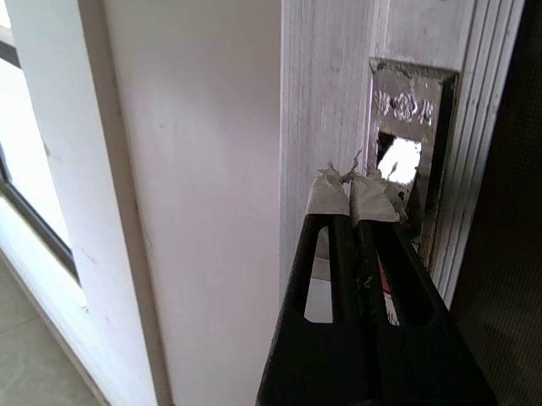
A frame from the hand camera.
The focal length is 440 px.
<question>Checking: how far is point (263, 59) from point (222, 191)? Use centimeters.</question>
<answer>About 20.2 centimeters.</answer>
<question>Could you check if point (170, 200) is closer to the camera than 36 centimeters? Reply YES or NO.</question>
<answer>NO.</answer>
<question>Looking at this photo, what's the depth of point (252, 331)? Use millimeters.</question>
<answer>About 673 millimeters.</answer>
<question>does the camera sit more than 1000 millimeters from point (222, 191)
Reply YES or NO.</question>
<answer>NO.</answer>
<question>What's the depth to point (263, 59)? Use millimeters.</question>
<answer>About 437 millimeters.</answer>
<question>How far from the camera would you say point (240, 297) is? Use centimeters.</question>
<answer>About 65.7 centimeters.</answer>
